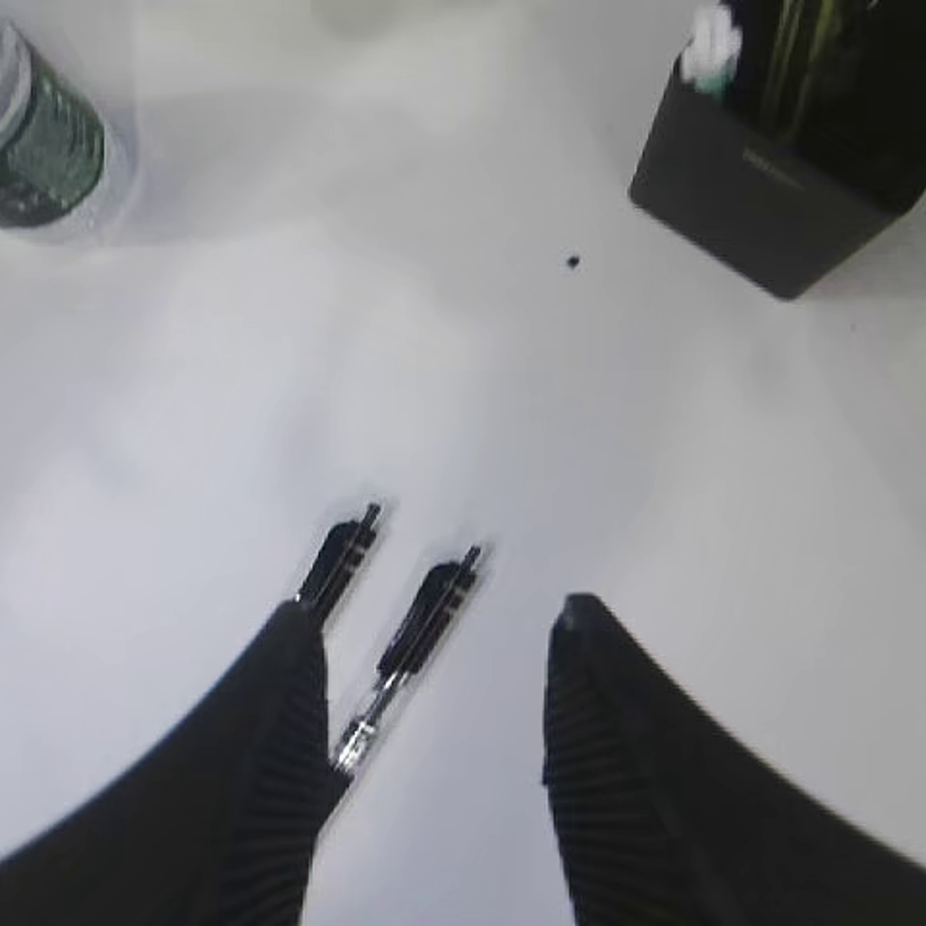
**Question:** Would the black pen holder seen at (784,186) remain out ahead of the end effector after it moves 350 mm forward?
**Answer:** no

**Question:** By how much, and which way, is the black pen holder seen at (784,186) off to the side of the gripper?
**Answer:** right: 105 mm

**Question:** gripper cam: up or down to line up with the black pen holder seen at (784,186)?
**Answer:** up

